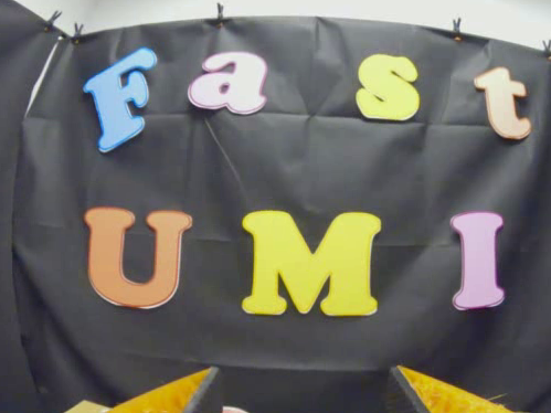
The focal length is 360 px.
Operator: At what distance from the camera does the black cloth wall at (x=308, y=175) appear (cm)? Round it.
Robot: 94 centimeters
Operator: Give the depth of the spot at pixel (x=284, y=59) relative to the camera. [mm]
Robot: 1026 millimeters
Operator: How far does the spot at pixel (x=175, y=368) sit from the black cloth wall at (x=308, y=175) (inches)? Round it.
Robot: 28 inches
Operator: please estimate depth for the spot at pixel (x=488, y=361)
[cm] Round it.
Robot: 80 centimeters
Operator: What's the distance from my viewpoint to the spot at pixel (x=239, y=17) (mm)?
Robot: 1073 millimeters
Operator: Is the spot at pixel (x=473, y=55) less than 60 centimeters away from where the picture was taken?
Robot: no
